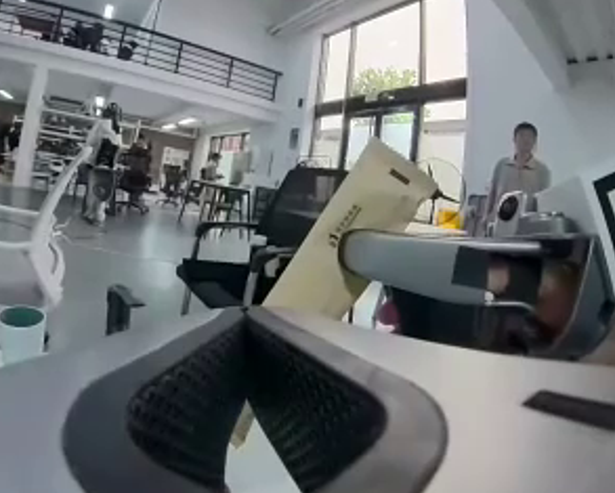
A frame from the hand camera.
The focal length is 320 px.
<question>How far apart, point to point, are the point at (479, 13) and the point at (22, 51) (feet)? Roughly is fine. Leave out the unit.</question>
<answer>23</answer>
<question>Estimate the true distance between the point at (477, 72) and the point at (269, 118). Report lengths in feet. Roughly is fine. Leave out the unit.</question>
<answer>13</answer>
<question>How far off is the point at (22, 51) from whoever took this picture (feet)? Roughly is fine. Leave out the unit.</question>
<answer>10</answer>
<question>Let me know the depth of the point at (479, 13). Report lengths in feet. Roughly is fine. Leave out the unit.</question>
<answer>11</answer>
